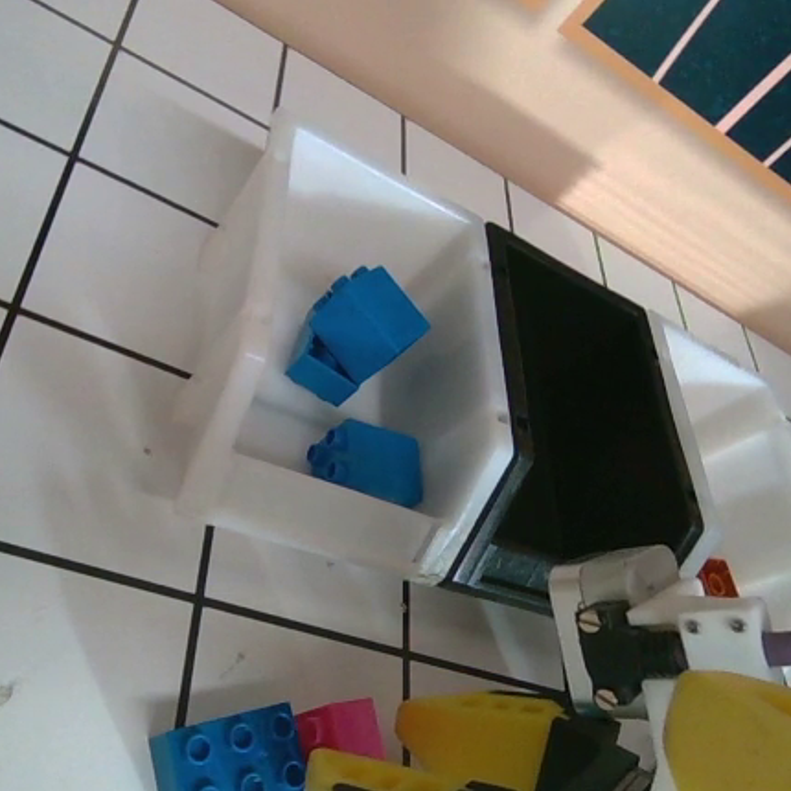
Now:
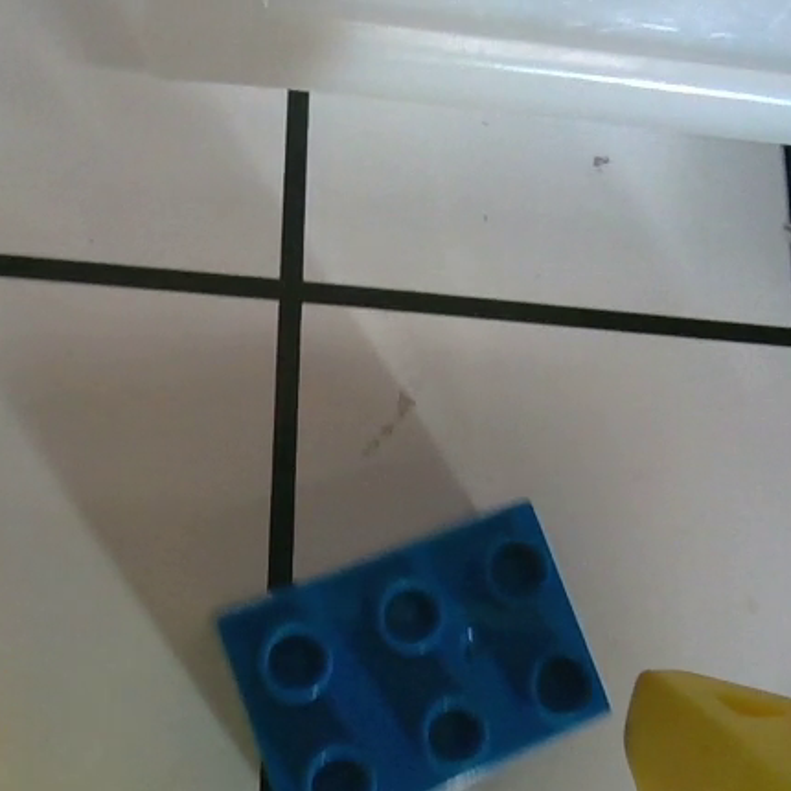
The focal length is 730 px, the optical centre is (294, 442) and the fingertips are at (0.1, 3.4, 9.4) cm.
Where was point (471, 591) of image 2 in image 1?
[265, 733]
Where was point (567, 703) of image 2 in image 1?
[295, 783]
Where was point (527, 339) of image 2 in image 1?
[294, 636]
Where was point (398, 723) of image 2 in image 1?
[232, 782]
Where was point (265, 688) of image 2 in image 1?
[187, 758]
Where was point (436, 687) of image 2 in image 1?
[248, 769]
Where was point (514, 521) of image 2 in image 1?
[282, 708]
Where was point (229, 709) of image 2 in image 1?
[149, 787]
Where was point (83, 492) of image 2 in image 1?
[101, 677]
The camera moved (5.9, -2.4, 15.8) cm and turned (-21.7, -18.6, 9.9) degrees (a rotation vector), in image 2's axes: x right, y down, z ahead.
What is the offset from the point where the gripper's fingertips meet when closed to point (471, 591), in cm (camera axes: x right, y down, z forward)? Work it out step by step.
Match in image 1: (265, 733)
Lens distortion: small
Corrected for the turn = (265, 733) rotated by (21.7, 18.6, -9.9) degrees = (529, 428)
Shift in y = 428 - 591 = -163 px
Pixels from centre = 428 - 442 = -14 px
Depth = (focal length · move down - pixels from centre · move ahead) / shift = (730 · (-2.4) - (-14) · 15.8) / (-163) = (-1752 - (-221.2)) / (-163) = -1530.8 / (-163) = 9.4 cm
Right of the camera = (x - centre x) · depth / focal length = (471 - 294) · 9.4 / 730 = 2.3 cm
Down from the camera = (y - centre y) · depth / focal length = (591 - 442) · 9.4 / 730 = 1.9 cm
Offset = (right, down, depth) - fingertips = (2.3, 1.9, 9.4) - (0.1, 3.4, 9.4) = (2.2, -1.5, 0.0) cm
Between the fingers? maybe
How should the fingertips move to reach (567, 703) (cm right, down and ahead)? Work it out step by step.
Match in image 1: (295, 783)
Lens distortion: small
Corrected for the turn = (295, 783) rotated by (21.7, 18.6, -9.9) degrees = (565, 469)
Shift in y = 469 - 703 = -234 px
Pixels from centre = 469 - 442 = 27 px
Depth = (focal length · move down - pixels from centre · move ahead) / shift = (730 · (-2.4) - 27 · 15.8) / (-234) = (-1752 - 426.6) / (-234) = -2178.6 / (-234) = 9.3 cm
Right of the camera = (x - centre x) · depth / focal length = (567 - 294) · 9.3 / 730 = 3.5 cm
Down from the camera = (y - centre y) · depth / focal length = (703 - 442) · 9.3 / 730 = 3.3 cm
Offset = (right, down, depth) - fingertips = (3.5, 3.3, 9.3) - (0.1, 3.4, 9.4) = (3.4, -0.1, -0.1) cm
Between the fingers? maybe
